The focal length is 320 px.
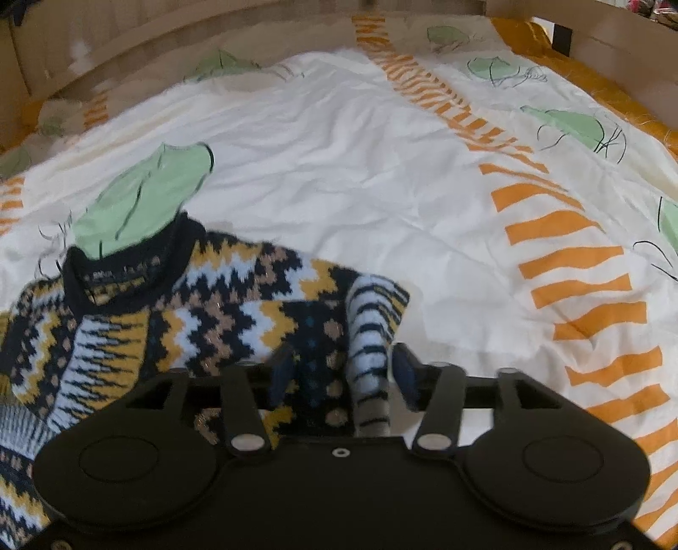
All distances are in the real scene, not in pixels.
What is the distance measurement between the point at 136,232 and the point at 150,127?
29.3 cm

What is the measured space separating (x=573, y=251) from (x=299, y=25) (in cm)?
87.1

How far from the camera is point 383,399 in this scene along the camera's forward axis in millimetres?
131

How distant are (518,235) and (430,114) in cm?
17.3

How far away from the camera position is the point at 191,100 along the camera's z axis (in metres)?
0.446

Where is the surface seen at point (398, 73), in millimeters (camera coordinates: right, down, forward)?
(97, -369, 480)

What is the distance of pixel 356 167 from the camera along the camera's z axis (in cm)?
28.1

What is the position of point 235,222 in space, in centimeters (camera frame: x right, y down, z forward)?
(-9.0, -4.6, 24.9)

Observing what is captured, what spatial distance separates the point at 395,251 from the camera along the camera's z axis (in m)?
0.200

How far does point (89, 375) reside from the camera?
0.551ft

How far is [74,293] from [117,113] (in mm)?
709

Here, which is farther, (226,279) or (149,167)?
(149,167)

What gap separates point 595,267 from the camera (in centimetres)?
16.8

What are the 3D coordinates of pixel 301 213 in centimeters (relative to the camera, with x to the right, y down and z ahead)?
(-3.3, -5.1, 24.4)

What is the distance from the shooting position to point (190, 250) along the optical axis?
0.214m

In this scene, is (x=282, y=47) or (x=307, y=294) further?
(x=282, y=47)

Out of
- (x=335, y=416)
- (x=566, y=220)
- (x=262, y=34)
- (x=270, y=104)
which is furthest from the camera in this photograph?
(x=262, y=34)

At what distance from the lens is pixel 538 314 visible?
16.3cm

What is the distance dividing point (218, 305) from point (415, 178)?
0.591ft

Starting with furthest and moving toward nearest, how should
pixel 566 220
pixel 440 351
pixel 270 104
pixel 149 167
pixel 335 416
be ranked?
1. pixel 270 104
2. pixel 149 167
3. pixel 566 220
4. pixel 440 351
5. pixel 335 416

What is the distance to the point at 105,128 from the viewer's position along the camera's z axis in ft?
1.385

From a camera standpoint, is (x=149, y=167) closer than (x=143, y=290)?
No

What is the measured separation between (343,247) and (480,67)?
570 millimetres
